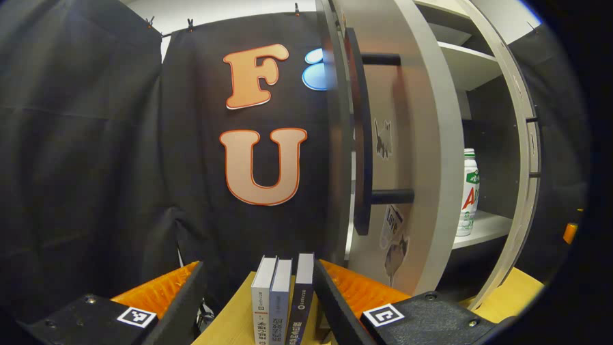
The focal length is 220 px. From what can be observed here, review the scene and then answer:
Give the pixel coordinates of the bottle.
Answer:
(467, 192)

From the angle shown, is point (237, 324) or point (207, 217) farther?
point (207, 217)

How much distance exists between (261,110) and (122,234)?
75.3 cm

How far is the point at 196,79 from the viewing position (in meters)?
0.796

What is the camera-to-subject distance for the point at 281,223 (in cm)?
84.5

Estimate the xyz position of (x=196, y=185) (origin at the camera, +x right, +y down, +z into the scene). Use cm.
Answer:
(-44.0, 6.6, 80.4)

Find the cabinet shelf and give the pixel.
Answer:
(480, 229)

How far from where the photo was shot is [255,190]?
0.831 meters

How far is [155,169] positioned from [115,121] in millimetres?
273

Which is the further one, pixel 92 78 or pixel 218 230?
pixel 218 230

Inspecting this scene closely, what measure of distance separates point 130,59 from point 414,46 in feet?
3.134

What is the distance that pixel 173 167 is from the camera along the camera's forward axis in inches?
29.95

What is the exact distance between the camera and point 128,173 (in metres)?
0.578

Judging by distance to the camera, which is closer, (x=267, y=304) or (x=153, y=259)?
(x=267, y=304)

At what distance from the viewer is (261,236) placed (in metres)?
0.849

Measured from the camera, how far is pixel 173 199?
763mm

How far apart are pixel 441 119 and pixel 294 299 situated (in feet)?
1.442

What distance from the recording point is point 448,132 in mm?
98

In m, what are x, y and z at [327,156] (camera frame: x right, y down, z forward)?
(0.080, -0.066, 0.827)
